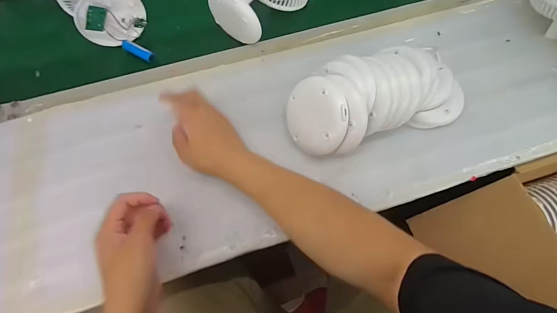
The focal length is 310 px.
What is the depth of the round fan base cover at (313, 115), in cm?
43.8
